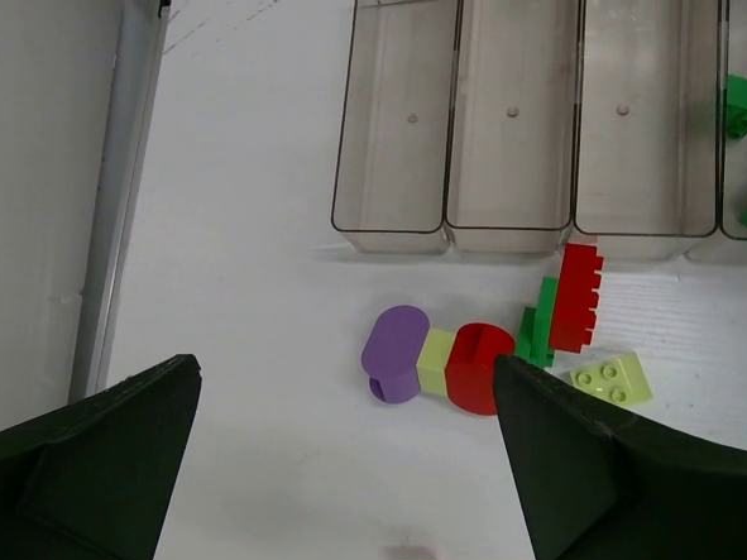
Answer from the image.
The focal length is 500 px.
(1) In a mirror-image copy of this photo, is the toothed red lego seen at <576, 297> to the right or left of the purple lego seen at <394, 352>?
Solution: left
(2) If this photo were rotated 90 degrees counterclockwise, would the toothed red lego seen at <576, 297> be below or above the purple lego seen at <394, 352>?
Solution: above
